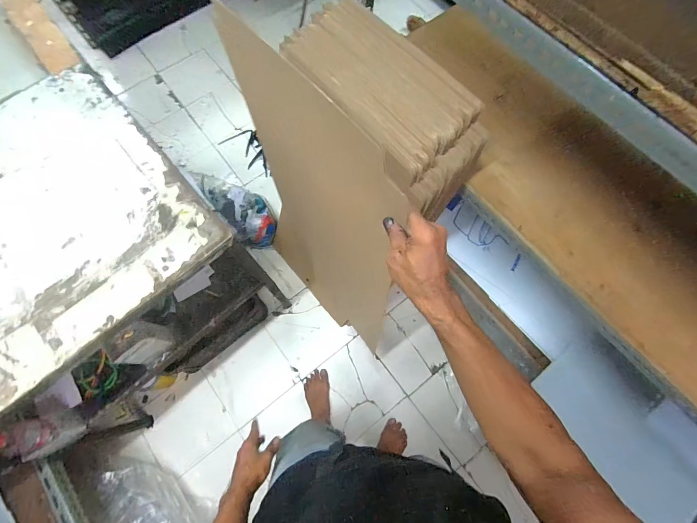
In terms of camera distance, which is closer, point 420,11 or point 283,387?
point 283,387

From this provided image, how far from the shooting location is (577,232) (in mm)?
685

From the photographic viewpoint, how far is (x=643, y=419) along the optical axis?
97.9 cm

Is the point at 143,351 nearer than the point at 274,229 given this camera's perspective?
Yes

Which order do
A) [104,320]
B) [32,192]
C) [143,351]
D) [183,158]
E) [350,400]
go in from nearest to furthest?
[104,320], [32,192], [143,351], [350,400], [183,158]

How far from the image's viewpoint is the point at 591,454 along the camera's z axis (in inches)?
47.73

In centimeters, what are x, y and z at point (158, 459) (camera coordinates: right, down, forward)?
(-69.4, 71.9, 117.1)

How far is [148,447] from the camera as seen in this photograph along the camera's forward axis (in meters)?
1.179

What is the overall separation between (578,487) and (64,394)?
103.1 centimetres

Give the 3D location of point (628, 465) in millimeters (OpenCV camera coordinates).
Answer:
(904, 661, 1117)

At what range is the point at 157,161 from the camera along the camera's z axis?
2.266ft

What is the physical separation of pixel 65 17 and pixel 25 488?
6.432 feet

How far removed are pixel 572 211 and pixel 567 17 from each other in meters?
0.399

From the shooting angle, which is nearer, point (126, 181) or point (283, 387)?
point (126, 181)

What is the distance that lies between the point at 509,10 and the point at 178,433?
152.5 cm

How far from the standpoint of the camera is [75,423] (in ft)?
2.645

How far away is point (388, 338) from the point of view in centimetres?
131.5

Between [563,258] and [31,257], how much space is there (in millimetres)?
1070

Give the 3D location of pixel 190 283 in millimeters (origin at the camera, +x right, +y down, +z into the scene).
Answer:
(-453, 63, 913)

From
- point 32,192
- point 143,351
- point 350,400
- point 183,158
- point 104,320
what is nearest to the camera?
point 104,320

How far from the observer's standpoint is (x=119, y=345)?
766 millimetres

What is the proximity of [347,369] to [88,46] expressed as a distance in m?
2.045

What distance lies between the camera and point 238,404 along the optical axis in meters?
1.282
